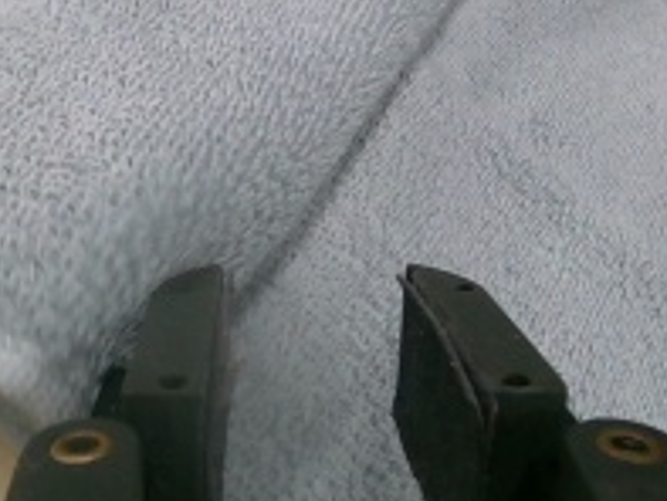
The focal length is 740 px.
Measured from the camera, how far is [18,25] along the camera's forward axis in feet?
0.418

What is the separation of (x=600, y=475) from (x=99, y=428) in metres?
0.046

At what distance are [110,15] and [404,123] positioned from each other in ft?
0.239

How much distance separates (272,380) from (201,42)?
0.068 m

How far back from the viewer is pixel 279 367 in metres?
0.119

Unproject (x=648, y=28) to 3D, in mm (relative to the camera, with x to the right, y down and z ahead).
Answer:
(93, -66, 235)

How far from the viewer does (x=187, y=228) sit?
0.110m

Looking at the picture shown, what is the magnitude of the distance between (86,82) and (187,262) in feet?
0.120

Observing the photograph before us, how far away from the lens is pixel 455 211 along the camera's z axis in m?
0.170

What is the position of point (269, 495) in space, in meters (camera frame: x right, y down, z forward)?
(-0.009, 0.035, 0.102)

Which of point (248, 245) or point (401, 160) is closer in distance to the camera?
point (248, 245)

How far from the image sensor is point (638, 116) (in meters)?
0.213

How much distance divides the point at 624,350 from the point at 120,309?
4.64 inches

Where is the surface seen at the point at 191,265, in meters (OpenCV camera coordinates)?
(-0.022, 0.002, 0.109)

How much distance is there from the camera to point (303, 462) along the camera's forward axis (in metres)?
0.108

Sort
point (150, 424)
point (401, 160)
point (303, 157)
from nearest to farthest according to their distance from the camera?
point (150, 424), point (303, 157), point (401, 160)

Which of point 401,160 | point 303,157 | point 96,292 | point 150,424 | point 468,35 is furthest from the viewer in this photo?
point 468,35

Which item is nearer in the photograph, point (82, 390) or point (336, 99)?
point (82, 390)

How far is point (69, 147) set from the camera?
11.5cm

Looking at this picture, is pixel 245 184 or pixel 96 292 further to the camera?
pixel 245 184

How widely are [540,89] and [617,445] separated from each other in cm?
14.6

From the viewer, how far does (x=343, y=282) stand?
14.0cm

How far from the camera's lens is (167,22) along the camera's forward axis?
0.468ft
